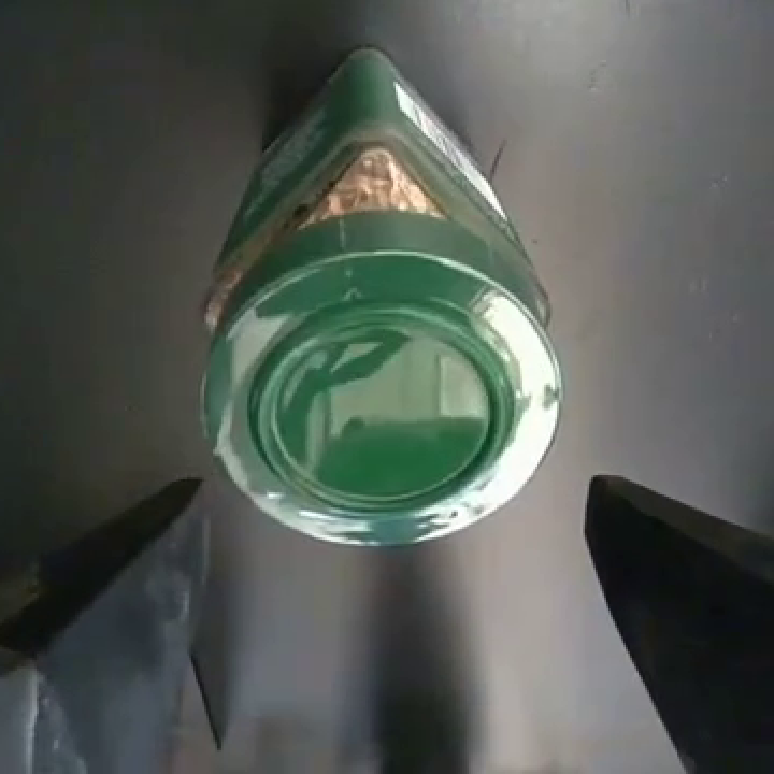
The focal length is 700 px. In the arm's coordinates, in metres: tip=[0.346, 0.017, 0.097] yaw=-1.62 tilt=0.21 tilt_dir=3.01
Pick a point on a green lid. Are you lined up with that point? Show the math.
Green lid: at (379, 403)
Spot straight below the gripper: (386, 269)
Gap right in the image: about -0.005 m
Gap up in the image: about 0.027 m (as if seen from straight overhead; perspective puts the point's pixel below the landing spot)
Image right, in the arm's axes = (cos(yaw), sin(yaw)) = (cos(-1.62), sin(-1.62)) = (-0.049, -0.999)
Image up, in the arm's axes = (-sin(yaw), cos(yaw)) = (0.999, -0.049)
Move = gap right * image right + gap up * image up = -0.005 * (-0.049, -0.999) + 0.027 * (0.999, -0.049) = (0.027, 0.004) m
Target = tip + move = (0.346, 0.017) + (0.027, 0.004) = (0.373, 0.021) m
Distance to move = sqrt(0.027^2 + 0.004^2) = 0.027 m
Lined up (within 0.02 m)? 0.027 >= 0.02, so no
